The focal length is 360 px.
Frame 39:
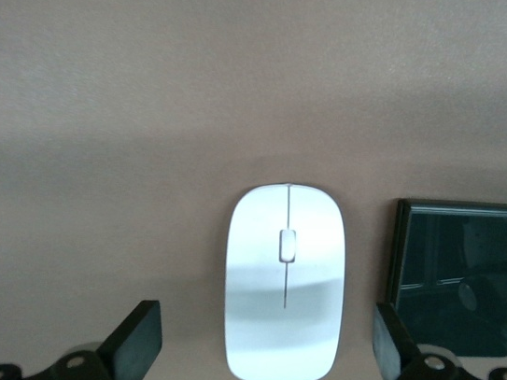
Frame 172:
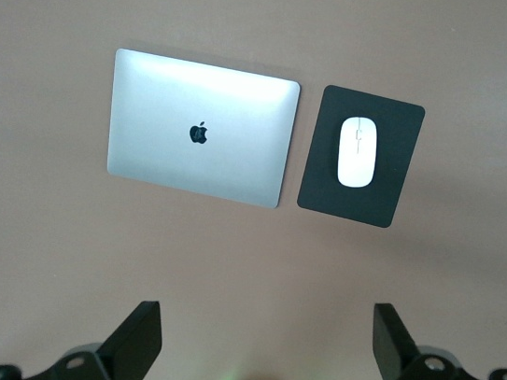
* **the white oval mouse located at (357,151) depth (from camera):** 56.6 centimetres.
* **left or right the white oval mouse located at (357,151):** Right.
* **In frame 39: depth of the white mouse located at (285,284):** 16.6 centimetres.
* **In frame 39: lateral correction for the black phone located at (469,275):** Right.
